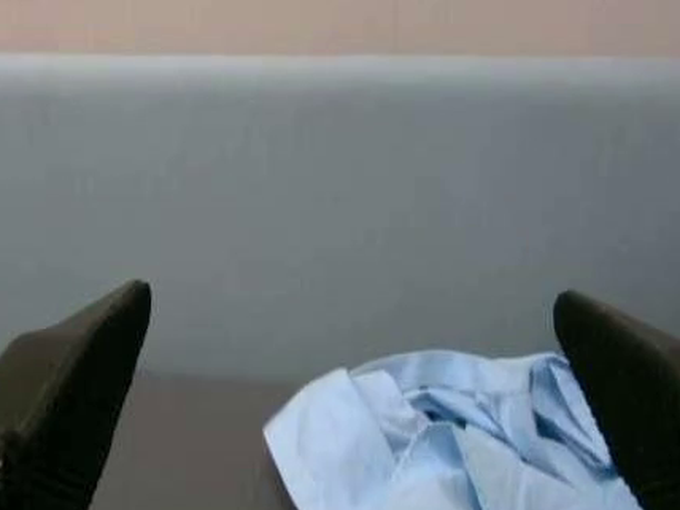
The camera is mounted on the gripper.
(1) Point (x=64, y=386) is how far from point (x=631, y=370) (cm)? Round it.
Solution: approx 11 centimeters
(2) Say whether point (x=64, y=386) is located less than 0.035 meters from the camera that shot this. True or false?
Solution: False
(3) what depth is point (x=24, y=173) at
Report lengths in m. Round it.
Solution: The depth is 0.76 meters.
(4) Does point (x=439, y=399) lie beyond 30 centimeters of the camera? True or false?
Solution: True
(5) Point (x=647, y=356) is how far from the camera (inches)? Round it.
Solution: Point (x=647, y=356) sits about 4 inches away.
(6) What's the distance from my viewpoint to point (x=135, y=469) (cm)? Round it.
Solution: The depth is 50 centimeters.
